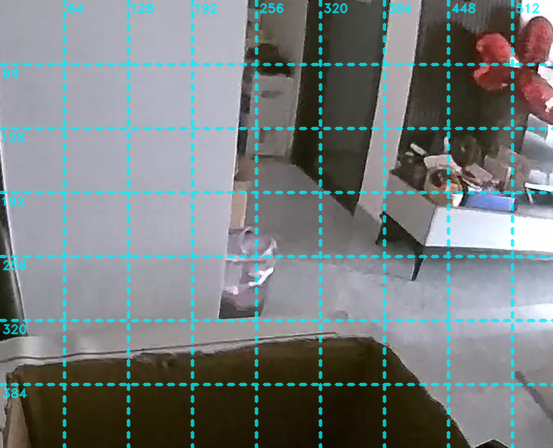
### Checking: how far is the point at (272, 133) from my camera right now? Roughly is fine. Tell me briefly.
Roughly 12 ft from the viewpoint.

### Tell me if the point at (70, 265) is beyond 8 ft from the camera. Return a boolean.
False

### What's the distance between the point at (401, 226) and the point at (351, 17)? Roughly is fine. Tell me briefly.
About 4 ft, straight-line.

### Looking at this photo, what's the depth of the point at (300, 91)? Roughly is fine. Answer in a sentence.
It's 11 ft away.

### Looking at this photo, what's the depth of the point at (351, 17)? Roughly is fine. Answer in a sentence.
Its depth is about 9 ft.

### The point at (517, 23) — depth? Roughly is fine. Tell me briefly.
Roughly 8 ft.

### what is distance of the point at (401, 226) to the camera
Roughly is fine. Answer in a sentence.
Its depth is about 8 ft.

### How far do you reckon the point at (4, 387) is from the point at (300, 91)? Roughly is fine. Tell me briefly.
Looks like 11 ft.

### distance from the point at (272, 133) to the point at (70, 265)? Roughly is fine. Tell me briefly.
~8 ft

